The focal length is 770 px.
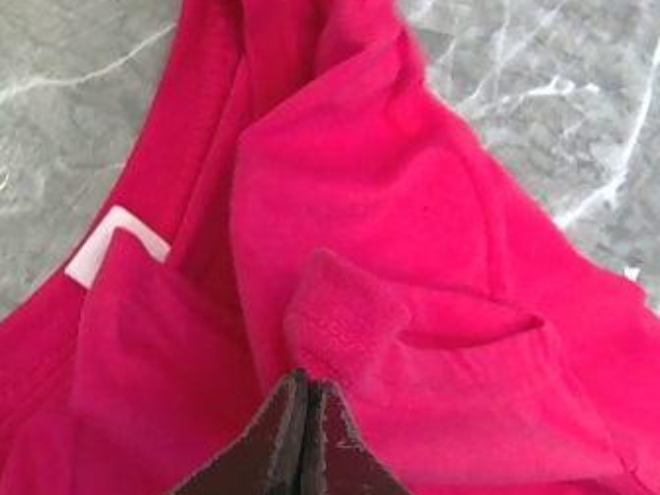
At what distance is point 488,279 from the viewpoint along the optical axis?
0.288 meters

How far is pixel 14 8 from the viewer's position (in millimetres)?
232

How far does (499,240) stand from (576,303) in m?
0.061

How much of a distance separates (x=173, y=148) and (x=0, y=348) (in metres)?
0.081

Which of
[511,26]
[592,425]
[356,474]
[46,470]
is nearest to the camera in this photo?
[356,474]

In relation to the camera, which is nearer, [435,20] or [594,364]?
[435,20]

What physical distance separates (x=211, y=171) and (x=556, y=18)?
0.572 ft

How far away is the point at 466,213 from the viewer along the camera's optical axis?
0.928 feet

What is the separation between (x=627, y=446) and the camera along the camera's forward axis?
12.97 inches

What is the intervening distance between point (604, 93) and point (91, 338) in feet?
0.810

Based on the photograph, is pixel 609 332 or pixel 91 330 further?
pixel 609 332

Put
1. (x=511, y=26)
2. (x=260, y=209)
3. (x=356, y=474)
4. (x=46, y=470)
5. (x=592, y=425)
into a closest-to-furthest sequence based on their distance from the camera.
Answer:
(x=356, y=474) → (x=46, y=470) → (x=260, y=209) → (x=592, y=425) → (x=511, y=26)

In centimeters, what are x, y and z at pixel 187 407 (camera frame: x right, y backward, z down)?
(-4.4, -23.5, 5.0)

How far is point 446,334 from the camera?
0.902 feet

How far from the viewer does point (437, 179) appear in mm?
277

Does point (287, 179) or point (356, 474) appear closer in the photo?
point (356, 474)

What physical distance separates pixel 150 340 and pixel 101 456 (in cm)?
3.8

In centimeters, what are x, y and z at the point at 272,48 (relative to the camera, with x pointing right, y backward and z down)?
(-1.9, -25.9, -6.5)

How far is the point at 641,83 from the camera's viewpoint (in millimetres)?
357

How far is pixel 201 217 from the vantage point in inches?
9.78

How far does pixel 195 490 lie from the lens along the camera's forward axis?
0.289 feet

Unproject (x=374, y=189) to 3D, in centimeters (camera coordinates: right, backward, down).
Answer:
(1.5, -26.5, -1.9)

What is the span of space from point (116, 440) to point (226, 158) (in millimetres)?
95
